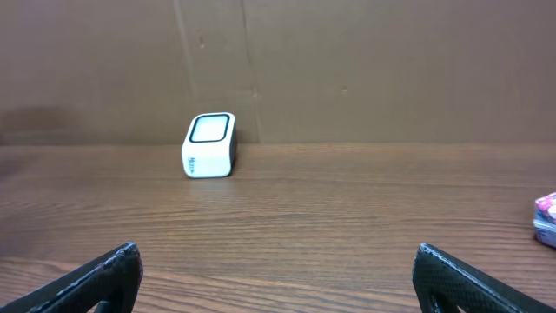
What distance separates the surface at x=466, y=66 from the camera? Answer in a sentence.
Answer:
Measured from the camera, the surface at x=466, y=66 is 512 mm away.
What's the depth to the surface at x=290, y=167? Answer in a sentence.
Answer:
From the lens, the surface at x=290, y=167 is about 537 mm away.
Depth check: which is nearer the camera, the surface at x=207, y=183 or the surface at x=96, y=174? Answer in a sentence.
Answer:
Of the surface at x=207, y=183 and the surface at x=96, y=174, nearest the camera position is the surface at x=207, y=183.
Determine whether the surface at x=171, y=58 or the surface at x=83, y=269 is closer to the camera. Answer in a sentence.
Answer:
The surface at x=171, y=58 and the surface at x=83, y=269 differ in depth, and the closer of them is the surface at x=83, y=269.
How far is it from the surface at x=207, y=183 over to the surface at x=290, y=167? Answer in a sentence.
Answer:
Measured in 3D, the distance from the surface at x=207, y=183 to the surface at x=290, y=167 is 157 mm.
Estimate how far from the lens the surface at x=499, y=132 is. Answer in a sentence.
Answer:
Looking through the camera, the surface at x=499, y=132 is about 549 mm away.
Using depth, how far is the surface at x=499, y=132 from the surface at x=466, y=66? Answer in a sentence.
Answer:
The Euclidean distance from the surface at x=499, y=132 to the surface at x=466, y=66 measures 153 mm.
